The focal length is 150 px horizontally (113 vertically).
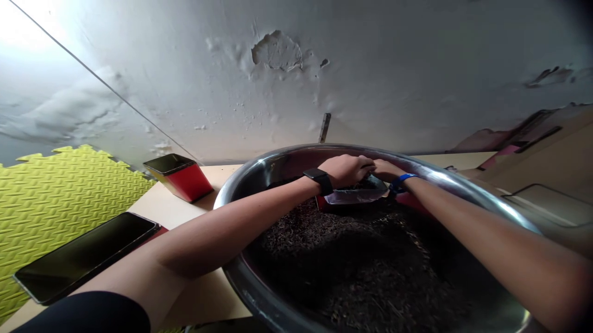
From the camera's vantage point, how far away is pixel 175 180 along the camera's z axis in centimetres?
41.8

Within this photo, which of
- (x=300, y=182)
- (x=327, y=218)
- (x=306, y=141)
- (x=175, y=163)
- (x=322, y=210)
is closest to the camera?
(x=300, y=182)

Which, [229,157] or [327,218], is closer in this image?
[327,218]

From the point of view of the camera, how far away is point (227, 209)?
0.199 m

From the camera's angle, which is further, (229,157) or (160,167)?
(229,157)

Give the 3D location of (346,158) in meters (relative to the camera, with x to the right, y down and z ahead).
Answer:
(0.105, -0.019, 0.268)

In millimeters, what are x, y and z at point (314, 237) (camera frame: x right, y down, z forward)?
(55, 213, 325)

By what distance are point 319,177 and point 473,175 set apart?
92.7cm

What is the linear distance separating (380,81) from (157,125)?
895 millimetres

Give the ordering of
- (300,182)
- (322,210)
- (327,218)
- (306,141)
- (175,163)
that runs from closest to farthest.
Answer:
(300,182) < (327,218) < (322,210) < (175,163) < (306,141)

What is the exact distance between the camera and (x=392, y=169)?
1.025 feet

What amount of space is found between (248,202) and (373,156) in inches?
18.58

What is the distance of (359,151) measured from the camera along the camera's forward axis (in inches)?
20.61

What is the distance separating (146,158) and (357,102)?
1.025m

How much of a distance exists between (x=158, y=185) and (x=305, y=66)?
814mm

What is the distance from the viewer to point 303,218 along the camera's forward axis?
41.6 cm

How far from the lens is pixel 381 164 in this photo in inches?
13.08

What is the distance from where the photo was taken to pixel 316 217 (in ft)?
1.379

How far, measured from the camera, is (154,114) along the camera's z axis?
1.799 ft

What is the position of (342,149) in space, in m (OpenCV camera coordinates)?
(0.194, -0.083, 0.530)

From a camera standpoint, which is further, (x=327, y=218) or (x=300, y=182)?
(x=327, y=218)

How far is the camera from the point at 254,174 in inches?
15.68

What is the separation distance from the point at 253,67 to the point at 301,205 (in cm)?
61.3
